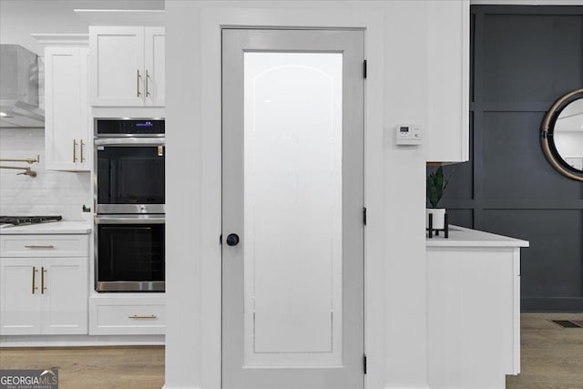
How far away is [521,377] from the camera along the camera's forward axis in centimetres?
276

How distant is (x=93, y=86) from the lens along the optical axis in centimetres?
329

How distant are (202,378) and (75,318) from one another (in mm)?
1535

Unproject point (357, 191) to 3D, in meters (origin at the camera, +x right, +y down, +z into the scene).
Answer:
(0.37, -0.02, 2.38)

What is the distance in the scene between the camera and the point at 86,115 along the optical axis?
3.55m

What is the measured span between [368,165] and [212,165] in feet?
2.83

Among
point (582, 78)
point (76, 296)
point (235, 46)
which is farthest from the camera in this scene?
point (582, 78)

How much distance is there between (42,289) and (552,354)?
3.86m

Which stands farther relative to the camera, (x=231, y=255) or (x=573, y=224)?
(x=573, y=224)

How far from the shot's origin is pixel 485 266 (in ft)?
7.82

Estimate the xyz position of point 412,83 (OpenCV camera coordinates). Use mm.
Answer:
(677, -623, 2381)

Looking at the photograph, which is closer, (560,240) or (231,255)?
(231,255)

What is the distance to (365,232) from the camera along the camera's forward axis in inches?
93.8

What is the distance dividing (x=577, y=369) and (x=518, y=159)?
6.46 feet

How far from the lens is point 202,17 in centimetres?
231

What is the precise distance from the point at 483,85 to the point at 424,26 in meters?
2.03

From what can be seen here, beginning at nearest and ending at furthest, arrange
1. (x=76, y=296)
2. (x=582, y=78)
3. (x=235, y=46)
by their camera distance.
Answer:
(x=235, y=46) < (x=76, y=296) < (x=582, y=78)

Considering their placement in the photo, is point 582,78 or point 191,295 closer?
point 191,295

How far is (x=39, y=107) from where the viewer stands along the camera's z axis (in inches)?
154

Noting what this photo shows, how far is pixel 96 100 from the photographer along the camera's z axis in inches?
129

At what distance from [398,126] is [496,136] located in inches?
86.6

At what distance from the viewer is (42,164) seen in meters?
4.01

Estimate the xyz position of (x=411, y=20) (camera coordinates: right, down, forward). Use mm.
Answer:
(667, -968, 2363)
